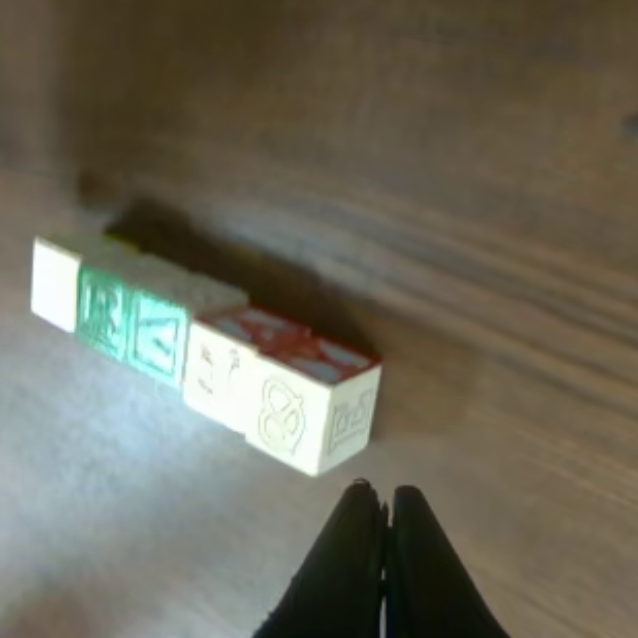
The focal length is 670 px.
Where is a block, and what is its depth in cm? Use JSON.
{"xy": [310, 385], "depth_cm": 19.8}
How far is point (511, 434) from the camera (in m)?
0.20
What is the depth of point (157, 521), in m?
0.30
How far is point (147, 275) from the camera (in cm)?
24.9
